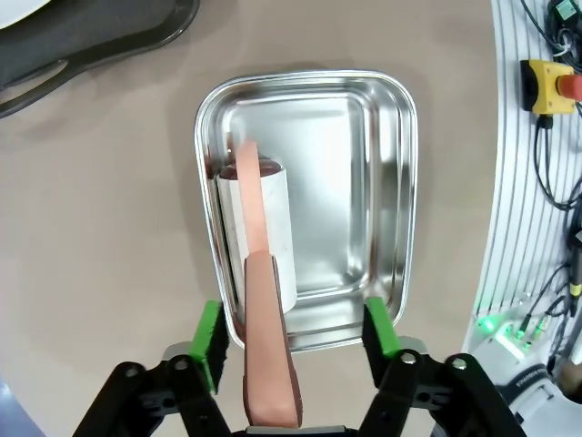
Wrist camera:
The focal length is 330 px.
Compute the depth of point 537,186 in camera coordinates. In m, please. About 0.442 m from the camera.
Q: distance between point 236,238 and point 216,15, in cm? Somewhere around 15.2 cm.
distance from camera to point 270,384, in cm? Depth: 11.0 cm.
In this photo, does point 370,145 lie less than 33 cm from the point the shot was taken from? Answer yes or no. Yes
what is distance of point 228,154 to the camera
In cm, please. Depth: 21.6 cm.
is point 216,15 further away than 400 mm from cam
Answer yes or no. No
